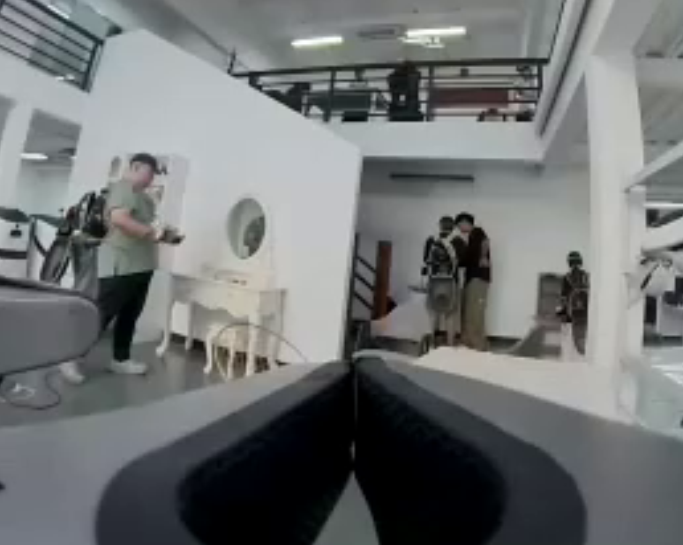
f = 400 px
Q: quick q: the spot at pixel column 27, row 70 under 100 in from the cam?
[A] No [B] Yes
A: [A] No
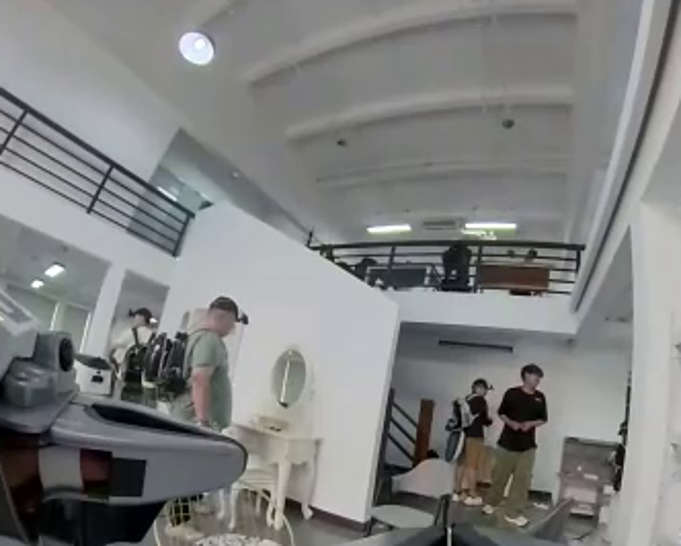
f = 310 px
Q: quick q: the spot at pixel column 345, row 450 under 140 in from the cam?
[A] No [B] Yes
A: [B] Yes
